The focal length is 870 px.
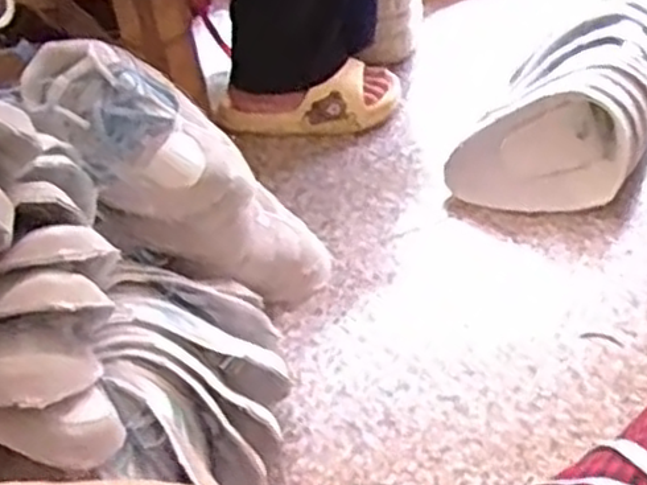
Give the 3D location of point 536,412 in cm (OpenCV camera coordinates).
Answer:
(21.9, 17.5, 88.8)

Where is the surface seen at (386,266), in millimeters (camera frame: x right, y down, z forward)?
(73, 28, 1017)

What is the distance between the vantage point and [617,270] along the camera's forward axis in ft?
3.19

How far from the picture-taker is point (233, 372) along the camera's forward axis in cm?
82.9

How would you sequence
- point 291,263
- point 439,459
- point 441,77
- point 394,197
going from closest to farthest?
point 439,459
point 291,263
point 394,197
point 441,77

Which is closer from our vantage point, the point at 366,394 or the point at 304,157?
the point at 366,394

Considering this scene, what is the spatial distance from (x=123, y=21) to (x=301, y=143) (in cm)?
28.0

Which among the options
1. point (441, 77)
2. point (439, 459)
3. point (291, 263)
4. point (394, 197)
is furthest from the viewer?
point (441, 77)

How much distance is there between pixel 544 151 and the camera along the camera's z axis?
105.4 centimetres

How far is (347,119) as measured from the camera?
1.17 meters

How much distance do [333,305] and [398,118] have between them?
1.093 ft

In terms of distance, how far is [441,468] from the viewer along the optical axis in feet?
2.82

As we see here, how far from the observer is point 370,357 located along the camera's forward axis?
0.94 metres

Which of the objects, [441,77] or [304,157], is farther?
[441,77]

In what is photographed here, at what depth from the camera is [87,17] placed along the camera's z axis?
1.07m

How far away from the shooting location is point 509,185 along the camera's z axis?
104.9 cm

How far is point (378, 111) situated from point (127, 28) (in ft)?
1.13

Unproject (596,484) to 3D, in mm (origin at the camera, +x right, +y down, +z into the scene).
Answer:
(121, 107, 382)

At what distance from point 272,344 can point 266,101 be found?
0.40 meters

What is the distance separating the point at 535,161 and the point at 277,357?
40.9cm

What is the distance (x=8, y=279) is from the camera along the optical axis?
0.71 metres

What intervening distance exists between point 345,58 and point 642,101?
15.39 inches

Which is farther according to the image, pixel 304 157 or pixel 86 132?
pixel 304 157
